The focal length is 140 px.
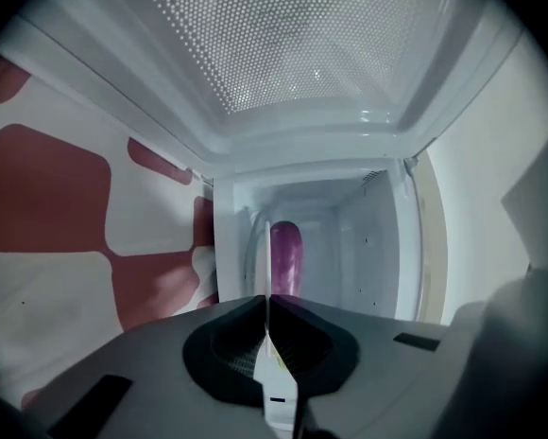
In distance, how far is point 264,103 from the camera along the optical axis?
7.7cm

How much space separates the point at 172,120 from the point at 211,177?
83mm

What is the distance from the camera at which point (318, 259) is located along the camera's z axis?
14.66 inches

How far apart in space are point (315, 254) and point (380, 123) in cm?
33.7

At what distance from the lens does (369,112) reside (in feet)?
0.254

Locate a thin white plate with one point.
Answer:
(266, 258)

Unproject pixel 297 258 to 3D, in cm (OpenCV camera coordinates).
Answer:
(2.4, 4.0, 14.2)

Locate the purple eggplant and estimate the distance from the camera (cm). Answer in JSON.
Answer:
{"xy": [285, 254], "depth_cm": 14.0}

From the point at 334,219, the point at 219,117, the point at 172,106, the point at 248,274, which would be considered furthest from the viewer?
the point at 334,219

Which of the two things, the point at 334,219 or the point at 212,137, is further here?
the point at 334,219

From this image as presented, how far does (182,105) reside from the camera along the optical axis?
0.063 metres

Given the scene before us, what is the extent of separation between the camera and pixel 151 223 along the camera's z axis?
8.9 cm

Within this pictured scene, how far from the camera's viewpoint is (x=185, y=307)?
0.356 ft

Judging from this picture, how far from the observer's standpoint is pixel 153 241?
0.292 feet

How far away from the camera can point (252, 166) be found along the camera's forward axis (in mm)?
134

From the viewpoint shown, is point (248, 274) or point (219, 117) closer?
point (219, 117)

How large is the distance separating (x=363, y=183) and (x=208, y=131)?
0.193 meters

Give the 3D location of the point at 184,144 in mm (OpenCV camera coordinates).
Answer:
(-68, -59, 91)

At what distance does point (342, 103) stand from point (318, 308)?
5.16 inches
